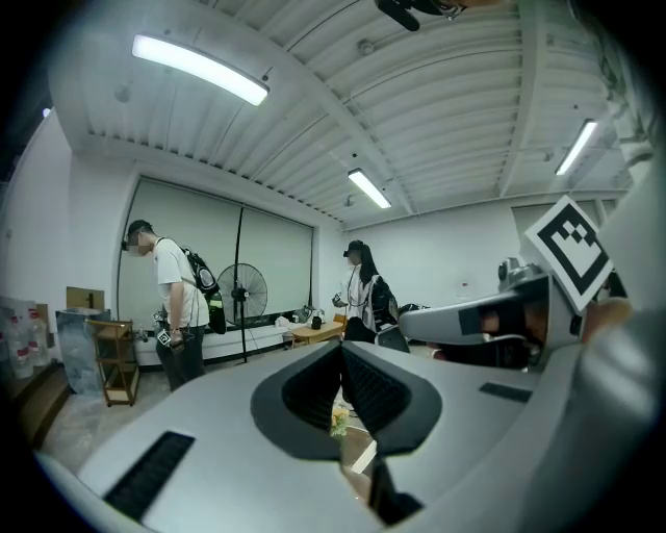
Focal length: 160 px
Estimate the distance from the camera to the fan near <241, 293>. 5.7 ft
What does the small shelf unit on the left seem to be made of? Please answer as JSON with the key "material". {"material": "wood"}
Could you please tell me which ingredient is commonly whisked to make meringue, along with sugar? Egg whites
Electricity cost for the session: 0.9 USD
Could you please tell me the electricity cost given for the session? 0.9 USD
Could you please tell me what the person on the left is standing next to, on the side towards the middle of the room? A large standing fan
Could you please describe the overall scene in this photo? This is a wide fisheye view of a white-walled room with a ribbed ceiling and long bright lights. Two people wearing dark caps, white tops and backpacks stand near large windows covered by pale blinds. A pale grey device with dark jaws fills the foreground, and a black and white square marker is visible on the right.
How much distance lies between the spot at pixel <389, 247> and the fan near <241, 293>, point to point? 10.3 ft
